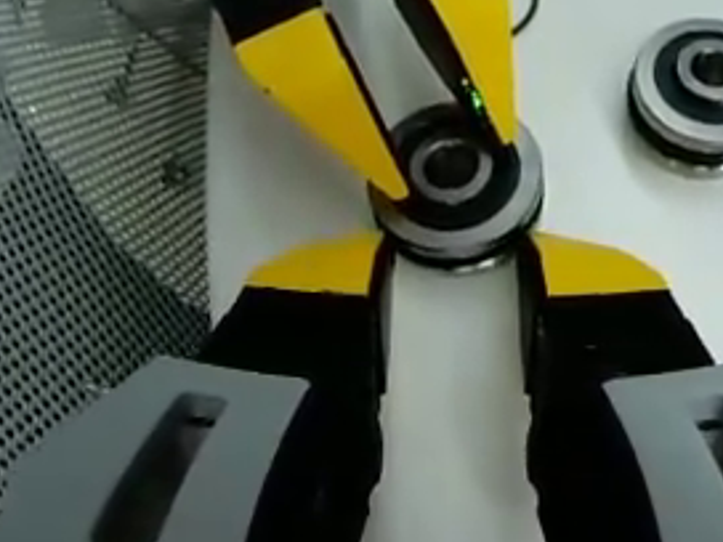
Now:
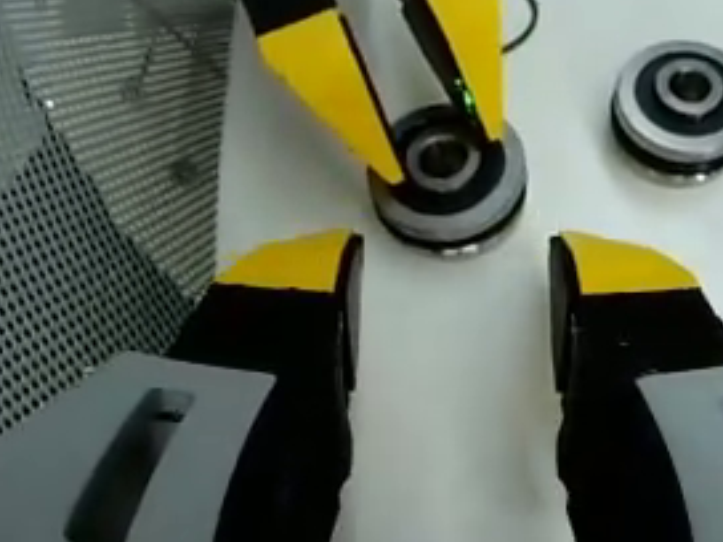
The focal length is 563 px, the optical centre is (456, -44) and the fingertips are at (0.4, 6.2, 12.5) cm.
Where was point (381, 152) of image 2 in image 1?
[381, 164]
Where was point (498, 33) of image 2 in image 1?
[507, 22]
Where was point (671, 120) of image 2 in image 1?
[694, 107]
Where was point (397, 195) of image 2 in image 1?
[402, 210]
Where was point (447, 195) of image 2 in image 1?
[459, 207]
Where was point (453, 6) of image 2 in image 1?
out of view
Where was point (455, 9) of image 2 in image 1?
out of view
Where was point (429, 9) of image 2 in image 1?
[426, 0]
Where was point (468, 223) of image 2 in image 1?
[483, 236]
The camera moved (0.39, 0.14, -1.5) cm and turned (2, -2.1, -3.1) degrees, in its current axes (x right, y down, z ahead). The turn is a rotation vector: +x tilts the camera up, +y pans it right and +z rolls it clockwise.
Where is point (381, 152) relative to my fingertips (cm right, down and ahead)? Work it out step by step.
Same point in image 1: (381, 164)
Lens distortion: small
Corrected for the turn = (381, 164) rotated by (-2, 2.1, 3.1) degrees = (389, 182)
Shift in y = 182 - 152 = 30 px
Pixels from centre = 182 - (-44) = 226 px
Depth = (focal length * move down - pixels from centre * move ahead) / shift = (563 * 0.14 - 226 * (-1.5)) / 30 = (78.82 - (-339)) / 30 = 417.82 / 30 = 13.9 cm
Right of the camera ~ -1.9 cm
Down from the camera ~ 5.1 cm
From the fingertips = (right, down, depth) - fingertips = (-1.9, 5.1, 13.9) - (0.4, 6.2, 12.5) = (-2.3, -1.1, 1.4) cm
Between the fingers? maybe
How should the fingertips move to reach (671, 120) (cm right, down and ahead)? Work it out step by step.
Same point in image 1: (694, 107)
Lens distortion: large, but it has little effect on this depth
Corrected for the turn = (694, 107) rotated by (-2, 2.1, 3.1) degrees = (712, 145)
Shift in x = 712 - 671 = 41 px
Pixels from centre = 712 - 456 = 256 px
Depth = (focal length * move right - pixels from centre * move ahead) / shift = (563 * 0.39 - 256 * (-1.5)) / 41 = (219.57 - (-384)) / 41 = 603.57 / 41 = 14.7 cm
Right of the camera ~ 6.1 cm
Down from the camera ~ 4.7 cm
From the fingertips = (right, down, depth) - fingertips = (6.1, 4.7, 14.7) - (0.4, 6.2, 12.5) = (5.7, -1.5, 2.2) cm
Between the fingers? no
